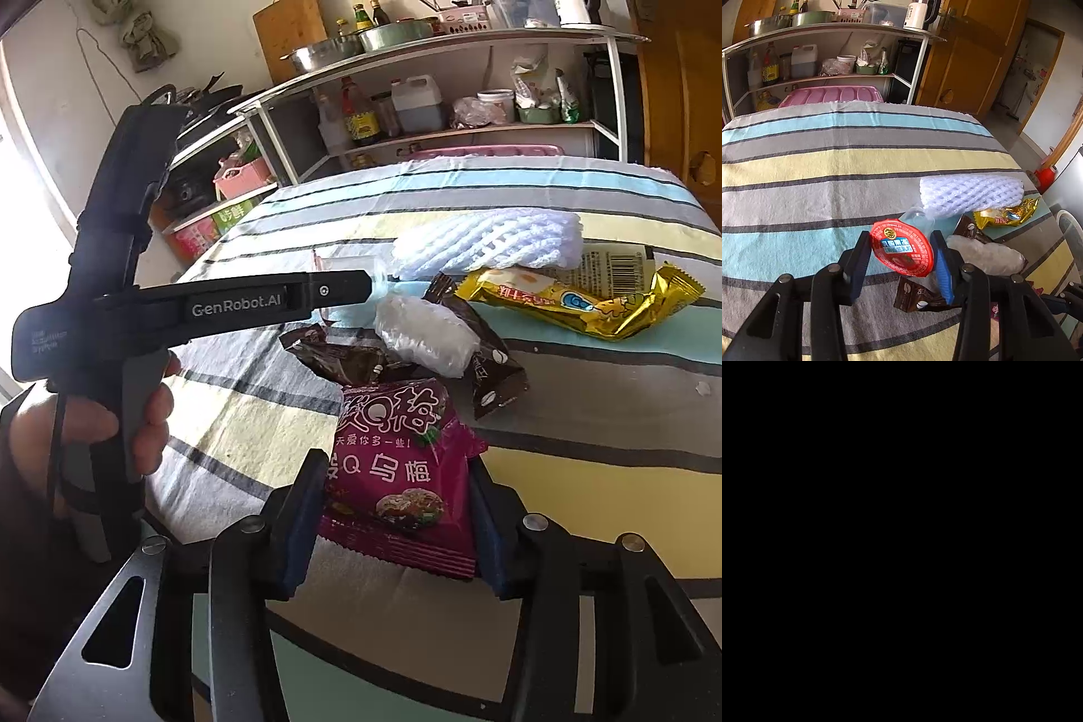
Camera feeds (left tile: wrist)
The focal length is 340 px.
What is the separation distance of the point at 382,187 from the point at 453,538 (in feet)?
1.208

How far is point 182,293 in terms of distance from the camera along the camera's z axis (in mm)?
98

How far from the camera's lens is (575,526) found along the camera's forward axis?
0.304ft

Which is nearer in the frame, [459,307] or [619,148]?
[459,307]

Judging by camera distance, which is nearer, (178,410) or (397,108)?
(178,410)

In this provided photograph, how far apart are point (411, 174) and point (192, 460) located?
14.33 inches

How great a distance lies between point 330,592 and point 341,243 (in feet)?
0.853

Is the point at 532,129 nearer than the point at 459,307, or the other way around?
the point at 459,307

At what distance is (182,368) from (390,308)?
7.34 inches

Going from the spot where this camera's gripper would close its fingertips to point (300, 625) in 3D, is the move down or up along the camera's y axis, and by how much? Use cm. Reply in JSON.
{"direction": "down", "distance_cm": 6.0}

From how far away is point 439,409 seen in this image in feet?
0.365

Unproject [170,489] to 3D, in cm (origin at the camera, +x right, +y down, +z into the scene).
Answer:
(-11.4, 7.4, 17.0)

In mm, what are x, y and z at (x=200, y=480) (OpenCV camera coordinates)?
(-91, 65, 168)

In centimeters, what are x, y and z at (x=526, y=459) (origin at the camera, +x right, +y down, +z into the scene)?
(6.3, 3.8, 11.7)

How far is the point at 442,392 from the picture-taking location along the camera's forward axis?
115 mm

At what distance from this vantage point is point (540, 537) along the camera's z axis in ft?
0.210

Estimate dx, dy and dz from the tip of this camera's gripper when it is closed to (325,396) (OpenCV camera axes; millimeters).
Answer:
(-30, -23, 49)

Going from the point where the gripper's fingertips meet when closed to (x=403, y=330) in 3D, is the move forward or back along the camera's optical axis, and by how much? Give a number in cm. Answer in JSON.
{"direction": "forward", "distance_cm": 2.1}

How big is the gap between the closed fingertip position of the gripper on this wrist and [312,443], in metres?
0.048

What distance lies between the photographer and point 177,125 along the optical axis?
9.3 cm

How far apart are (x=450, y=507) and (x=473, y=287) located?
0.116 meters

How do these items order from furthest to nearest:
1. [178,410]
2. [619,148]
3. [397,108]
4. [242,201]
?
1. [242,201]
2. [397,108]
3. [619,148]
4. [178,410]

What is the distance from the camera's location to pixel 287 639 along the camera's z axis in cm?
9.9

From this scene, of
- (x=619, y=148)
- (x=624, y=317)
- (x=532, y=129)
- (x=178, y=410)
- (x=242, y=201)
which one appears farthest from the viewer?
(x=242, y=201)

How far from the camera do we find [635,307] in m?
0.119

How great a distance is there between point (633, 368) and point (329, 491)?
14.1 cm

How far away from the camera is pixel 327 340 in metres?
0.206
